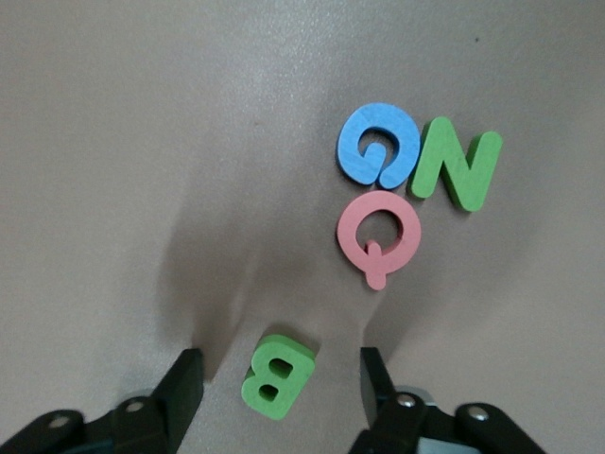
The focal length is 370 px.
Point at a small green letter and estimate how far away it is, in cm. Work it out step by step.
Position in the image: (282, 368)
Edge pixels: (255, 410), (294, 342)
Size in pixels = √((294 − 255)² + (410 − 342)²) = 78 px
Real size ≈ 3.3 cm
Distance = focal length × real size ÷ size in pixels = 370 × 3.3 ÷ 78 = 15.7 cm
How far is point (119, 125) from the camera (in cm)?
14.3
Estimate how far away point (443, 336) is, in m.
0.156
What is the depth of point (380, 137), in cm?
14.4
